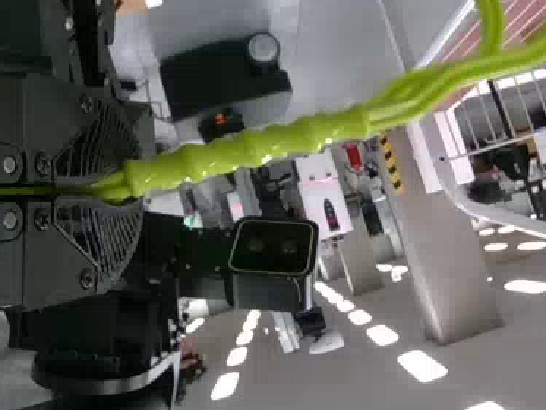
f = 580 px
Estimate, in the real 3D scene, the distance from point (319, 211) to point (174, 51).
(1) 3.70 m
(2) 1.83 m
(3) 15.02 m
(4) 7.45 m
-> (1)
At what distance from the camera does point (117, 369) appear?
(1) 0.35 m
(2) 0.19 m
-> (1)
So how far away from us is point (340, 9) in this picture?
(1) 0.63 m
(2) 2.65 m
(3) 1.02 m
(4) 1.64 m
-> (2)
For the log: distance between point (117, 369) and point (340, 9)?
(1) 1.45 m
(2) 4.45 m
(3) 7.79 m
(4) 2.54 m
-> (4)
